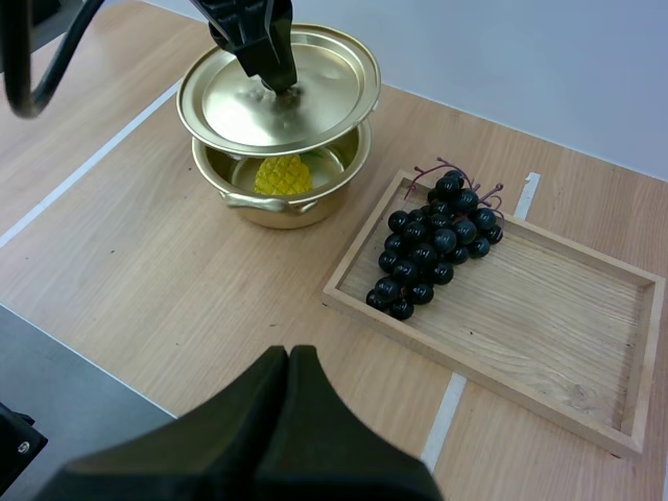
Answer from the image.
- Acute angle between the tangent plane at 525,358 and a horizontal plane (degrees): 0 degrees
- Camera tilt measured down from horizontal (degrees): 59 degrees
